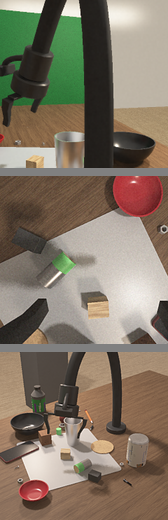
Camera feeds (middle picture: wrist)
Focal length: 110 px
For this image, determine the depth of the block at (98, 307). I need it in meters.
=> 0.191 meters.
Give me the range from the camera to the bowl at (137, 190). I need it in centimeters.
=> 21.8 centimeters.
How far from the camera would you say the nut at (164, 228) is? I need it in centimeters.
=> 21.3 centimeters.
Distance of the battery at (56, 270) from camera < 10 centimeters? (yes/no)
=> No.
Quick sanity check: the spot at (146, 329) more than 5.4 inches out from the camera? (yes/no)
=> Yes.
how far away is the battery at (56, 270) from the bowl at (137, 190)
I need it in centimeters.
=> 22.2 centimeters.
